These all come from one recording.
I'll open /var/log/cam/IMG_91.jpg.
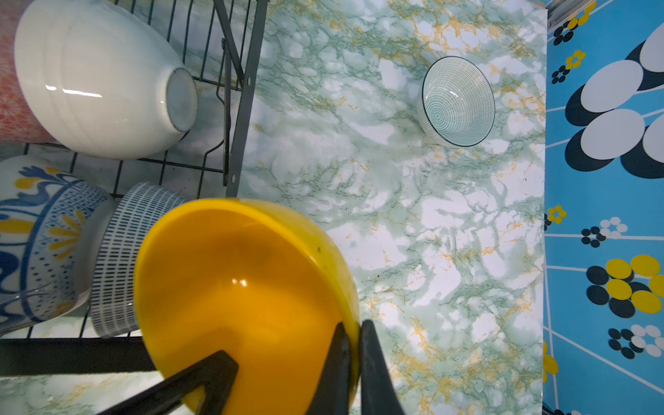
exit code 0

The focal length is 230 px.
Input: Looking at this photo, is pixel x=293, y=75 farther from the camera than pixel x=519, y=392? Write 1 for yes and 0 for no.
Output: 0
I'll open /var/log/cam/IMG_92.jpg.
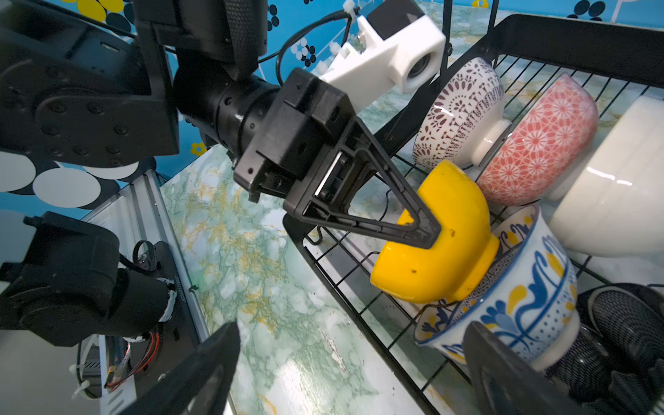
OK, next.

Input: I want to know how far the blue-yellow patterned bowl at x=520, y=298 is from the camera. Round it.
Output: It's 11 centimetres away.
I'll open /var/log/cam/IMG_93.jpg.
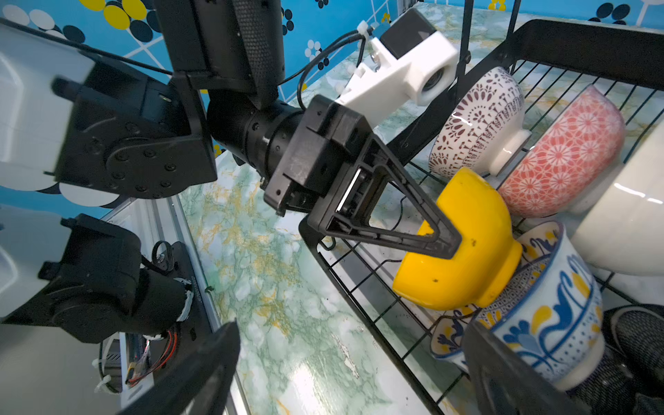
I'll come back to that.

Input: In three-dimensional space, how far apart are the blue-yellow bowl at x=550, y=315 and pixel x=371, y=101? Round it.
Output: Somewhere around 15 centimetres.
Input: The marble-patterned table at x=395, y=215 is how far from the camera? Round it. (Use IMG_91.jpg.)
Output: Close to 34 centimetres.
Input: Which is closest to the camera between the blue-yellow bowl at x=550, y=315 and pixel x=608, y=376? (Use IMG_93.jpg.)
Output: Looks like the blue-yellow bowl at x=550, y=315.
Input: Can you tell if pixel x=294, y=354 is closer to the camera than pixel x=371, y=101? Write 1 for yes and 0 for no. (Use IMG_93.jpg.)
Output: 0
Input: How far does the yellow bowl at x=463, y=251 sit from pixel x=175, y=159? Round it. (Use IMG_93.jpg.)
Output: Straight line: 20 centimetres.
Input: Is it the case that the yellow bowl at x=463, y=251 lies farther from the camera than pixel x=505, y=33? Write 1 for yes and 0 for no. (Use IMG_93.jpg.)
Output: 0
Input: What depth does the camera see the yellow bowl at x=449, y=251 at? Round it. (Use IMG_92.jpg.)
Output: It's roughly 14 centimetres from the lens.
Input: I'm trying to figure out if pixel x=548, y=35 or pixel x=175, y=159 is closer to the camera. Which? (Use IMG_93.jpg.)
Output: Pixel x=175, y=159, it seems.
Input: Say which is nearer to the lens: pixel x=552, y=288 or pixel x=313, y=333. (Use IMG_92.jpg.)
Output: Pixel x=552, y=288 is closer.
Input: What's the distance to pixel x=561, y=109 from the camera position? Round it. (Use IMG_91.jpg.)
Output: I'd estimate 46 centimetres.
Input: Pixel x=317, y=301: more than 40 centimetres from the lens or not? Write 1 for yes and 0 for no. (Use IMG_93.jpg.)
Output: 0
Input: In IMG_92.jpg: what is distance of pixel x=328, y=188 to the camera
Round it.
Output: Estimated at 14 centimetres.
